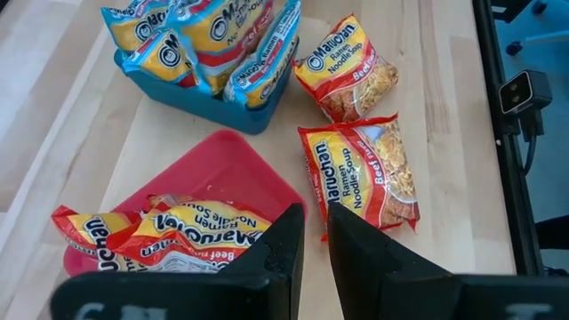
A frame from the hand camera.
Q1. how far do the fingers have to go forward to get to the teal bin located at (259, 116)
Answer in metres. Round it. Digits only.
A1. 0.22

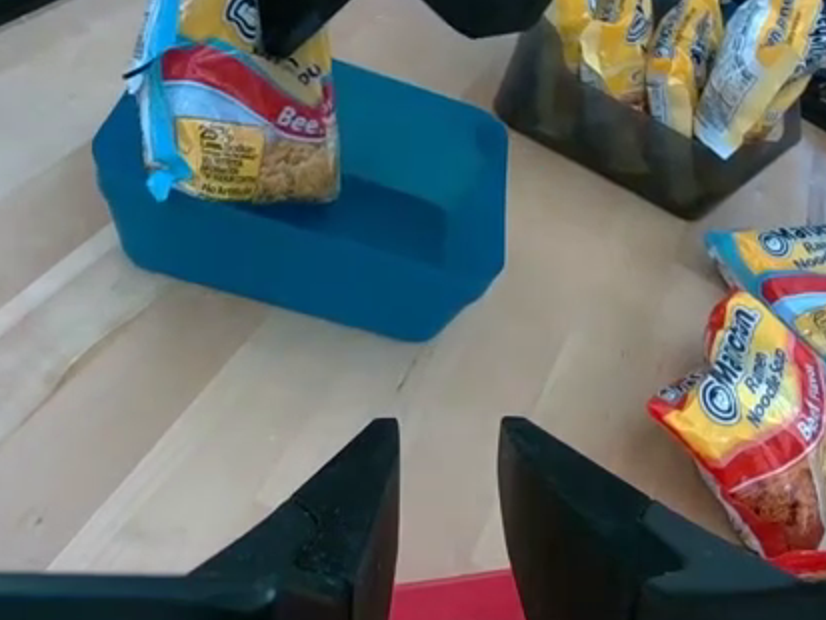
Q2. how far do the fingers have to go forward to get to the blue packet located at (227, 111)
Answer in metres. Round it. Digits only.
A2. 0.19

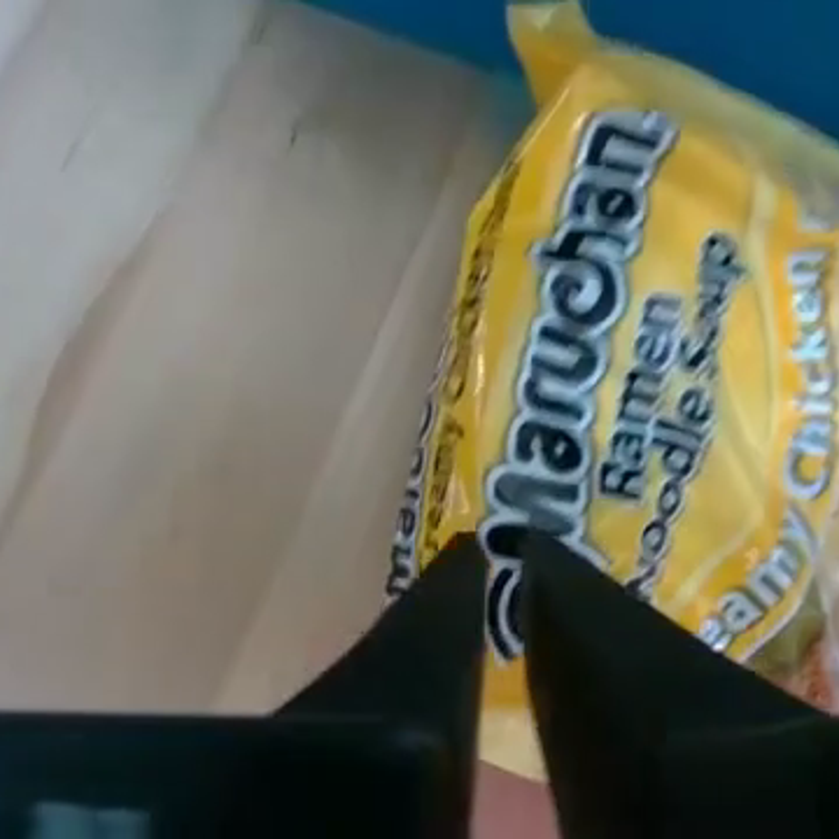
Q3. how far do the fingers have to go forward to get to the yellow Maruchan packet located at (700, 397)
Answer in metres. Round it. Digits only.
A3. 0.02

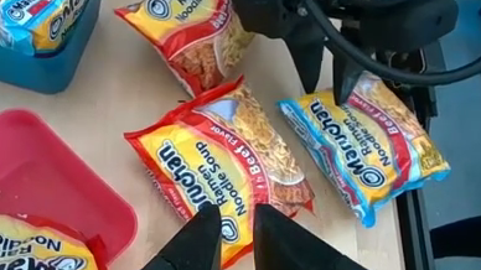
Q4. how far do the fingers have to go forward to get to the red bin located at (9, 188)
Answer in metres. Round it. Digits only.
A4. 0.19

